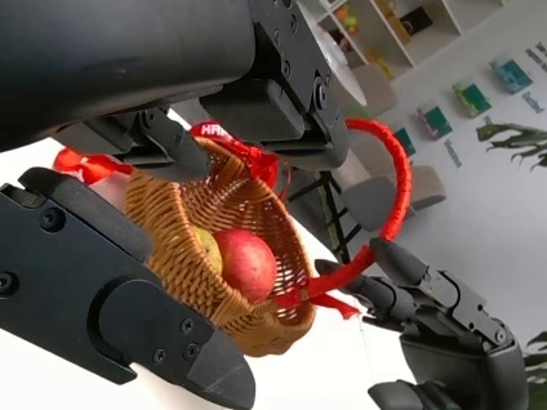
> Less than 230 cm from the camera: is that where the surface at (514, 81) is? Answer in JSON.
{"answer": false}
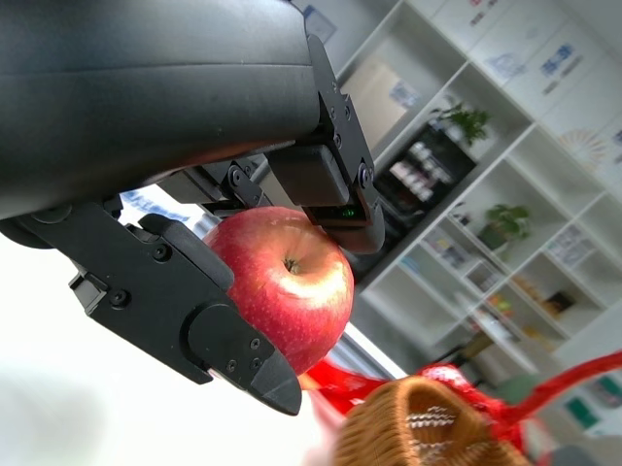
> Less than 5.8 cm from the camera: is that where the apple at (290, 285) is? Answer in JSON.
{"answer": false}
